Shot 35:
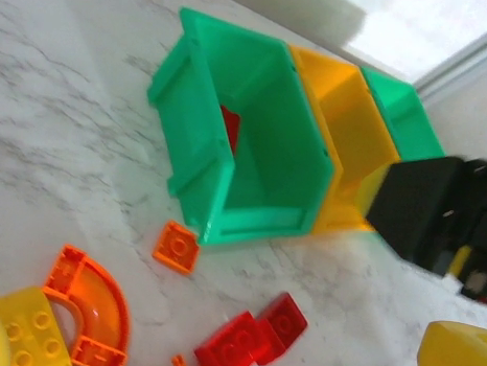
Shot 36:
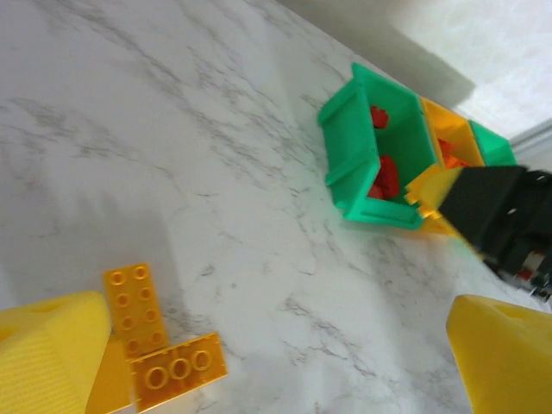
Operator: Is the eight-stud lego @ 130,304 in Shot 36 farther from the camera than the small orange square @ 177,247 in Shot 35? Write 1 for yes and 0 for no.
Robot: 0
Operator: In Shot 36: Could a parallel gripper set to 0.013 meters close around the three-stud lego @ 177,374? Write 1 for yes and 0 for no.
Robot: 0
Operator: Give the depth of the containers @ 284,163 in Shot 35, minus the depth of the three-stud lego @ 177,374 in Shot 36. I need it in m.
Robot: 0.156 meters
